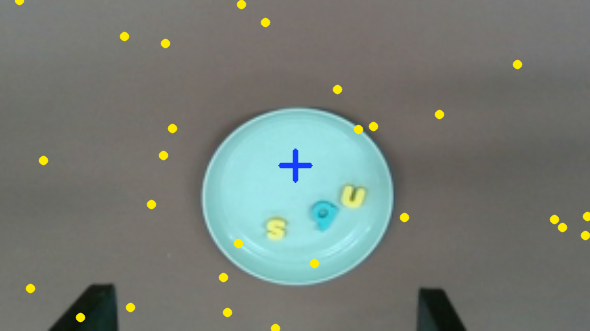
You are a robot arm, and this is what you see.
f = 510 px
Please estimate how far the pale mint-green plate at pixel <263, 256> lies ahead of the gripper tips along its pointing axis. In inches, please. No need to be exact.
15

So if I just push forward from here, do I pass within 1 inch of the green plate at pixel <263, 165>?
no

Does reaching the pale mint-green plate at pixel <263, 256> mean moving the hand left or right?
left

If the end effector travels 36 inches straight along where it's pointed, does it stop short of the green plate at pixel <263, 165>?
no

